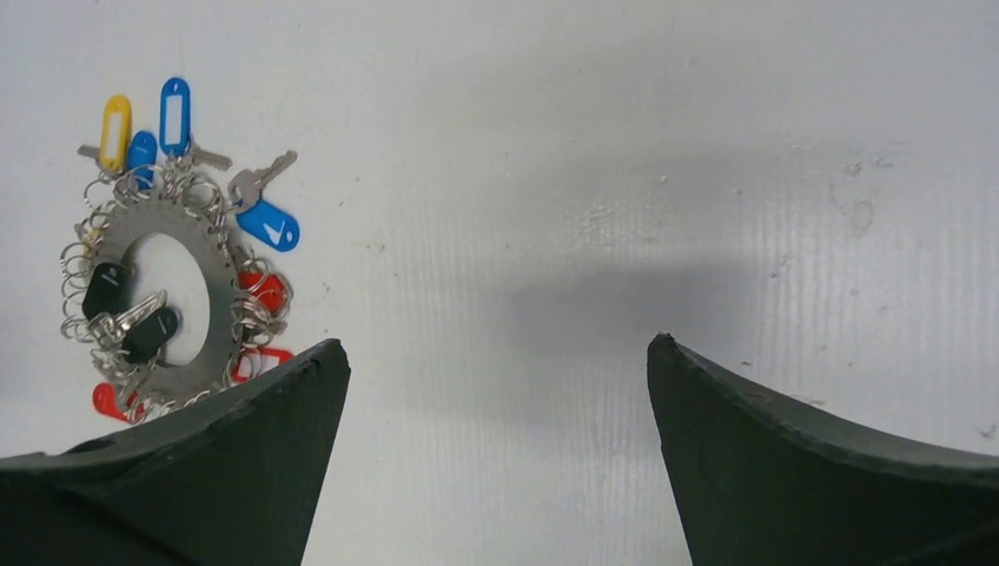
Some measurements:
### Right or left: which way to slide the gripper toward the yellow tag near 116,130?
Left

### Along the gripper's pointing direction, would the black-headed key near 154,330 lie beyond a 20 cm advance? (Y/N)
N

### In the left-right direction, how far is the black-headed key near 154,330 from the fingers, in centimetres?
Left by 22.0 cm

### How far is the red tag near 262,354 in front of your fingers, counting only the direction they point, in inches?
3.1 in

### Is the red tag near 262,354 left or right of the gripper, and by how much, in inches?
Left by 5.5 in

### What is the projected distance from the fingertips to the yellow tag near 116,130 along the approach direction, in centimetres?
21.0 cm

